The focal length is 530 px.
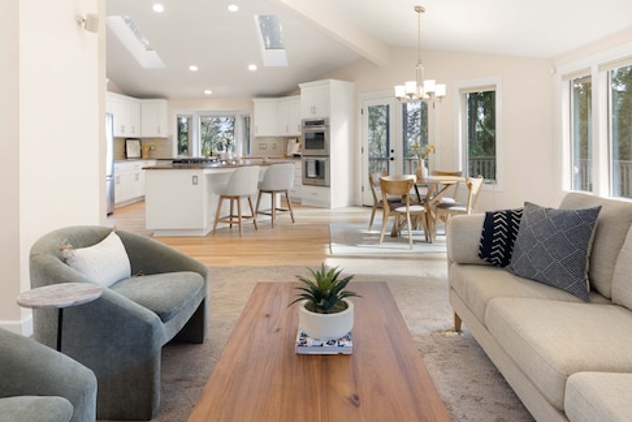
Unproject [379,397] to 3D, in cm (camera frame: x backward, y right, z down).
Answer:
(-153, 18, 54)

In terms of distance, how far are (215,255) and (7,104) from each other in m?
2.96

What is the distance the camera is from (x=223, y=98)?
12.4m

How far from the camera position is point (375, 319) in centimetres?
226

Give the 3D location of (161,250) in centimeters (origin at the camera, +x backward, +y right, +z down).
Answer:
(-311, -91, 23)

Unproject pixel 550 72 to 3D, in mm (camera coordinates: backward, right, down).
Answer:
(-7326, 3271, -1930)

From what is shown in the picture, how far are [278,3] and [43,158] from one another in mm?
4423

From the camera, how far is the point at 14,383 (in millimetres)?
1487

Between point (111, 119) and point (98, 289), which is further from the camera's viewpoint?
point (111, 119)

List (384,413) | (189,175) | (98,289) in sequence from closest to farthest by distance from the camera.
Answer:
(384,413) < (98,289) < (189,175)

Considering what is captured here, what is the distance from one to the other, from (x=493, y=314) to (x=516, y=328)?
29 cm

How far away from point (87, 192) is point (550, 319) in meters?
3.36

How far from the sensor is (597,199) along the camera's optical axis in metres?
2.88

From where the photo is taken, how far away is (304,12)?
7383 mm

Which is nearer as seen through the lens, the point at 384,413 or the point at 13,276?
the point at 384,413

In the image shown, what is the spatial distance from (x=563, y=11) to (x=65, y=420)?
5.81m

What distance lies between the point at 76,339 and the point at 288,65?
9108 mm

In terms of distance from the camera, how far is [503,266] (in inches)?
120

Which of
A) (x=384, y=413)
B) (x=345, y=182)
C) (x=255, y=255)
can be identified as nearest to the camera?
(x=384, y=413)

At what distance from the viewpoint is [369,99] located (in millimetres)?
10193

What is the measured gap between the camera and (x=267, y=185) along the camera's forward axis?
809 centimetres

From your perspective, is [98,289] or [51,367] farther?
[98,289]

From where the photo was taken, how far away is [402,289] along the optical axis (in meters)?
4.34
